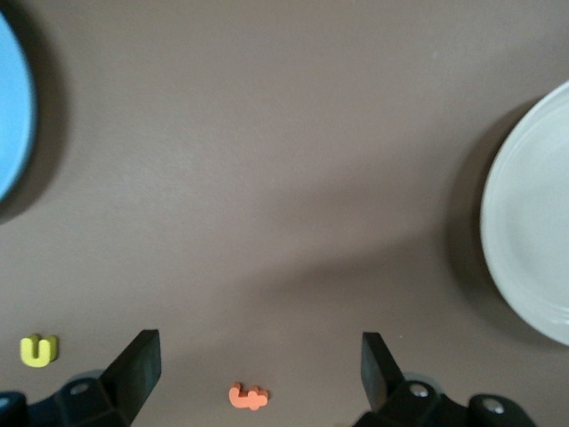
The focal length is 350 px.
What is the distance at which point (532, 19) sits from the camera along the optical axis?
23.5 centimetres

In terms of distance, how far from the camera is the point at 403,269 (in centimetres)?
26.0

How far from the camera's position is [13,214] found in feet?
0.88

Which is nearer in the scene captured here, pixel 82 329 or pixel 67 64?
pixel 67 64

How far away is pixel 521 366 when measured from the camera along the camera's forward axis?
0.870ft

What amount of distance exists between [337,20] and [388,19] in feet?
0.12

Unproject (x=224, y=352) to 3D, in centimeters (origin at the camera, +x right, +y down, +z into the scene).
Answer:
(-5.0, 11.0, 27.4)

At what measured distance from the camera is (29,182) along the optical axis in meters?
0.27

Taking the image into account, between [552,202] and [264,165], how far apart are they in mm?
209

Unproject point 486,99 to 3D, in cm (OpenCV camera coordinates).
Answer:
(14.2, -8.2, 24.2)

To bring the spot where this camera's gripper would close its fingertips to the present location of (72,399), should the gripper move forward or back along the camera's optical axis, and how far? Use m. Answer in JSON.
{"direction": "back", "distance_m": 0.066}

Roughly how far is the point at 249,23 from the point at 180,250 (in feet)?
0.57

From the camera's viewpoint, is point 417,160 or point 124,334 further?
point 124,334

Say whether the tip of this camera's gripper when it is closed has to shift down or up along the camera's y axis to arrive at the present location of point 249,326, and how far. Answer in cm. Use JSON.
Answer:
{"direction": "down", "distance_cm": 2.9}

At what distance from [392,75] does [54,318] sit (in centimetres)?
32.3

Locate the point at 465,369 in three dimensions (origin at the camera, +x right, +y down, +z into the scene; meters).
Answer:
(0.140, 0.122, 0.268)

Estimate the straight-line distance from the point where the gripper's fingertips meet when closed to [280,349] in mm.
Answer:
118

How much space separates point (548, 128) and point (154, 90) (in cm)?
28.0

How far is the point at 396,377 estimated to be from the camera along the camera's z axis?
0.373ft

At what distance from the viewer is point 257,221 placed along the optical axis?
26.1 centimetres

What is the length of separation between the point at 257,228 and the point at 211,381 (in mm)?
132

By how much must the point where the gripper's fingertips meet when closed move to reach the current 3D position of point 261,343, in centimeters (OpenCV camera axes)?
(-0.9, 4.2, 10.8)

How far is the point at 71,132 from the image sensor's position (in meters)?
0.26

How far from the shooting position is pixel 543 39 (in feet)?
0.78
